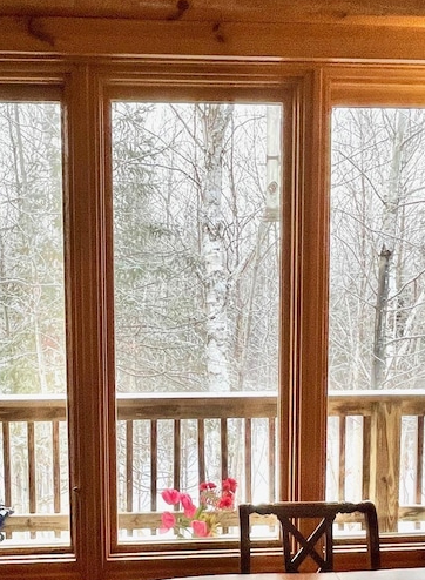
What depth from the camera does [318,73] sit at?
2033 mm

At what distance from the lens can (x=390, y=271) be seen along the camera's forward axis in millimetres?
2173

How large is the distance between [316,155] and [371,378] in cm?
80

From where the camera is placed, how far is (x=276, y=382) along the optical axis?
83.7 inches

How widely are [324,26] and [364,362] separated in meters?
1.09

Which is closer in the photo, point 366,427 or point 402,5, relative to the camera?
point 402,5

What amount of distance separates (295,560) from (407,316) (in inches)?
37.3

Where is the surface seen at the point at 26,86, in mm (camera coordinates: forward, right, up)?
(1984, -593, 643)

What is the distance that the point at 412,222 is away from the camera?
218 cm

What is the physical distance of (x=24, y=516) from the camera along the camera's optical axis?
2.07m

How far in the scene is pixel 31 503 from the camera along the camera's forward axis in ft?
6.80

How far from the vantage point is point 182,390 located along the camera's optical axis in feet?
6.94

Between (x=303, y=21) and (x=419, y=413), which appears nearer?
(x=303, y=21)

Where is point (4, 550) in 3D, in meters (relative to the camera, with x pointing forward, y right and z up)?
(1.99, -0.71, -0.88)

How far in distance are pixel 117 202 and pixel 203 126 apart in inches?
14.9

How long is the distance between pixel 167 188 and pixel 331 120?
58 centimetres

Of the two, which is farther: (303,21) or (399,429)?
(399,429)

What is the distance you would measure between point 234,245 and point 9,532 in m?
1.26

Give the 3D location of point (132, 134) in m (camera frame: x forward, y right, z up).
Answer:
(2.04, -0.26, 0.50)

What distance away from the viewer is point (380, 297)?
2.17 m

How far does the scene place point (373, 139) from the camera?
216 cm
